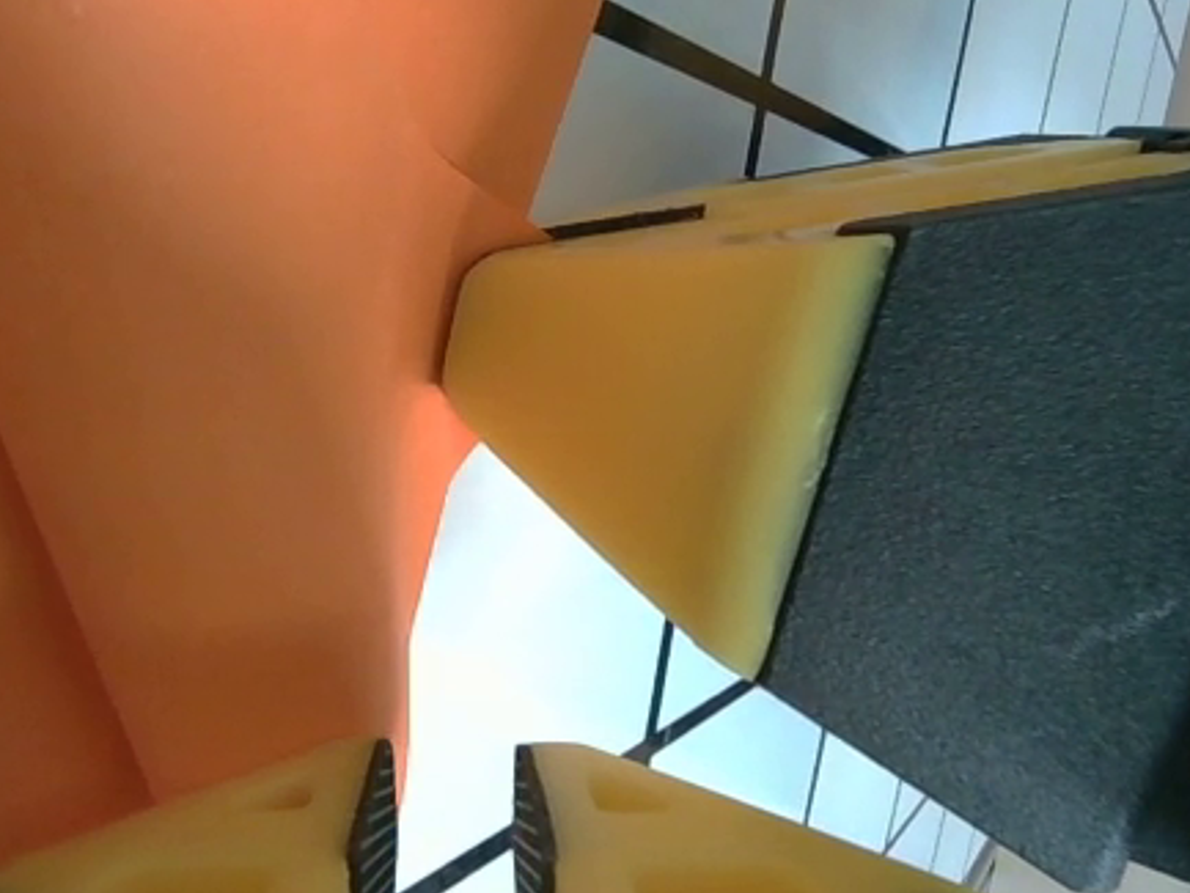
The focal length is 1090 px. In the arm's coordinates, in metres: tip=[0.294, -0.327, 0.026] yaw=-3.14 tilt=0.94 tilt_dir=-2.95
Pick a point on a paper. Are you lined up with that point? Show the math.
Paper: pixel (116, 223)
Going straight down, the gripper lands at: (365, 746)
Gap right in the image ~ -0.023 m
Gap up in the image ~ 0.051 m
Image right, in the arm's axes = (cos(yaw), sin(yaw)) = (cos(-3.14), sin(-3.14)) = (-1.000, -0.002)
Image up, in the arm's axes = (-sin(yaw), cos(yaw)) = (0.002, -1.000)
Move = gap right * image right + gap up * image up = -0.023 * (-1.000, -0.002) + 0.051 * (0.002, -1.000) = (0.023, -0.051) m
Goal = tip + move = (0.294, -0.327) + (0.023, -0.051) = (0.317, -0.378) m
Length of the move = sqrt(0.023**2 + (-0.051)**2) = 0.056 m
Lined up (within 0.02 m)? 0.056 >= 0.02, so no
